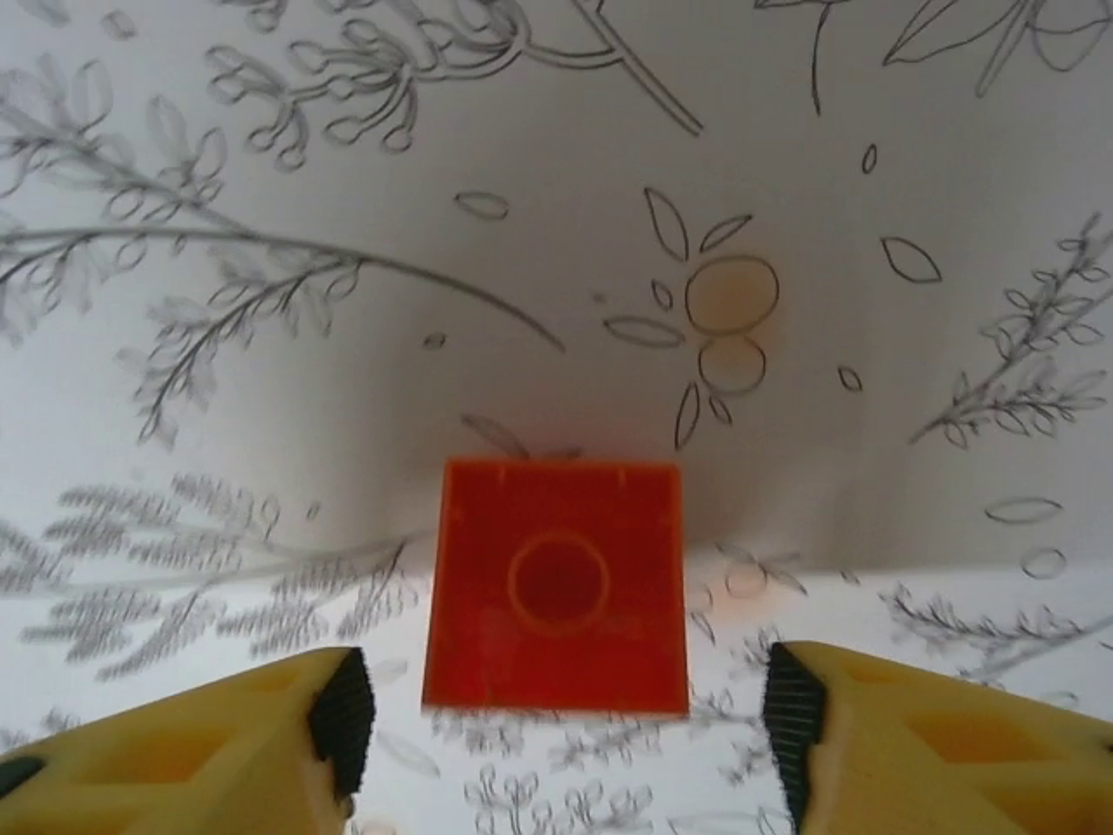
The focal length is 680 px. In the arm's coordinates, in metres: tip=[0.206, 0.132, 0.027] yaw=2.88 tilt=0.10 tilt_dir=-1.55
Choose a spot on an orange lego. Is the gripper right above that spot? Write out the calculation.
Orange lego: pixel (557, 583)
Where the gripper would land: (570, 675)
Error right in the image ≈ -0.001 m
Error up in the image ≈ 0.016 m
Image right, in the arm's axes = (cos(yaw), sin(yaw)) = (cos(2.88), sin(2.88)) = (-0.966, 0.259)
Image up, in the arm's axes = (-sin(yaw), cos(yaw)) = (-0.259, -0.966)
Move = error right · image right + error up · image up = -0.001 · (-0.966, 0.259) + 0.016 · (-0.259, -0.966) = (-0.003, -0.016) m
New position = tip + move = (0.206, 0.132) + (-0.003, -0.016) = (0.203, 0.116) m
Distance to move = √((-0.003)² + (-0.016)²) = 0.016 m
Lined up (within 0.02 m)? 0.016 < 0.02, so yes
